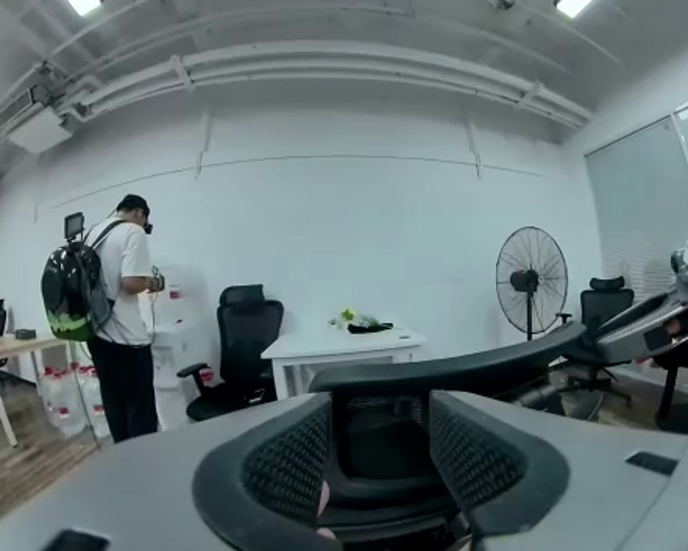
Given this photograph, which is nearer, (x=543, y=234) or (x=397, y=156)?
(x=543, y=234)

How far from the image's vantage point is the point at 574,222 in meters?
2.022

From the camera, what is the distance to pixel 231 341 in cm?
171.8

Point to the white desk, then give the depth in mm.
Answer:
[344, 347], 1310 mm

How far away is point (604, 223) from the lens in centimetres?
167.5

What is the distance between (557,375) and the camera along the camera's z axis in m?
1.859

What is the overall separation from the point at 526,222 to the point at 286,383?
258.9 centimetres

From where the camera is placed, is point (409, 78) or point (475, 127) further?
point (475, 127)

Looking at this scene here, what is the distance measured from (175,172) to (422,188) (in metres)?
2.247

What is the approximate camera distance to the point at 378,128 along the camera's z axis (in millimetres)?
2022

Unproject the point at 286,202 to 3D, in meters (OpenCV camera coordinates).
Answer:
(-0.481, -0.598, 1.927)

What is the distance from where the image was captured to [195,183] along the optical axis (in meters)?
1.923

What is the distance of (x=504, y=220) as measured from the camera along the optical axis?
1.981 m

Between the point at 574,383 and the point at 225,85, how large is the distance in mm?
4744

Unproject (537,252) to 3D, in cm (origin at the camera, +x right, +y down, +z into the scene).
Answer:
(155.1, -20.0, 154.2)

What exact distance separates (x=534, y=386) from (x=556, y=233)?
291.1 cm

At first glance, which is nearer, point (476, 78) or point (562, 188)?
point (476, 78)

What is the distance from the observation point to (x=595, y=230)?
179.5 cm
